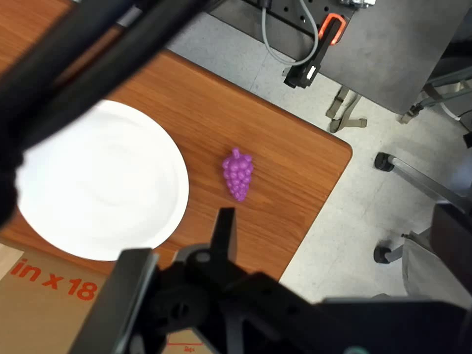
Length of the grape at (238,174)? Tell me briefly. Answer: My estimate is 0.065 m.
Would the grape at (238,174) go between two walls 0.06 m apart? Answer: yes
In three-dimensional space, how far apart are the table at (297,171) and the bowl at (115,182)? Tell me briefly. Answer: roughly 0.262 m
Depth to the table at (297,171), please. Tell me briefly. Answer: About 0.542 m.
